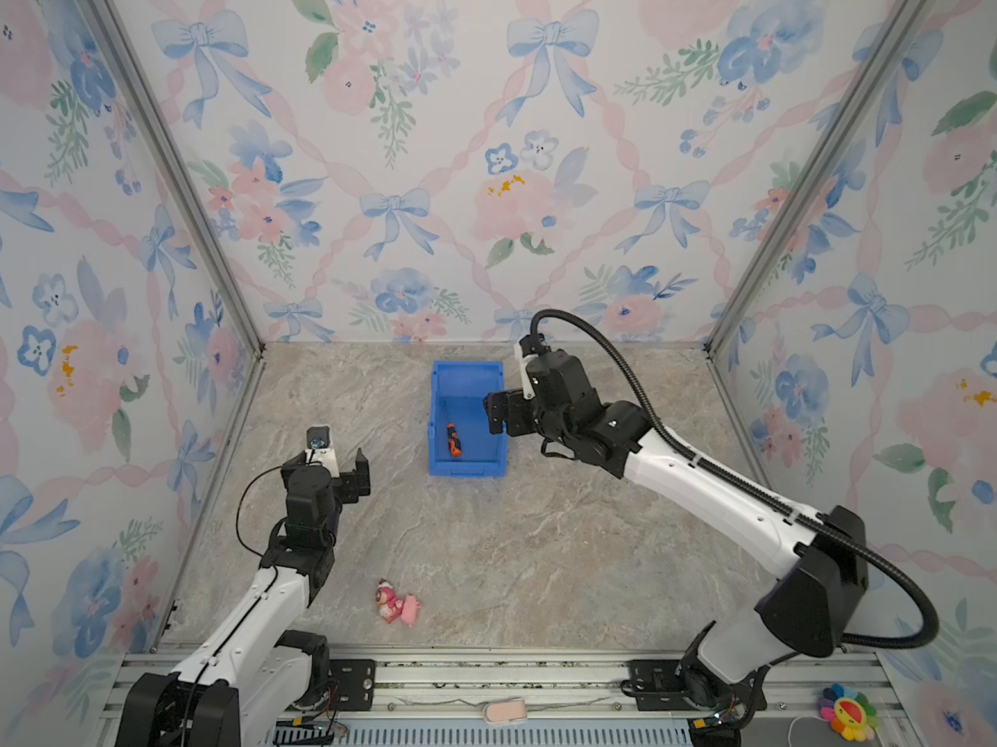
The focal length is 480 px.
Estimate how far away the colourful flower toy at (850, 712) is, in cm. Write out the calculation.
Physical size ≈ 7.2 cm
Endpoints: (834, 729), (865, 694)
Size in the image = √((865 - 834)² + (729 - 694)²) = 47 px
Distance from the camera = focal length · physical size / size in the image = 480 · 7.2 / 47 = 73.5 cm
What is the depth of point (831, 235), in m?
0.880
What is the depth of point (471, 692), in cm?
75.7
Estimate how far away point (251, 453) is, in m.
1.029
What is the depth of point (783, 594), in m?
0.444
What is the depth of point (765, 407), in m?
1.071
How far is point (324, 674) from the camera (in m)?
0.692
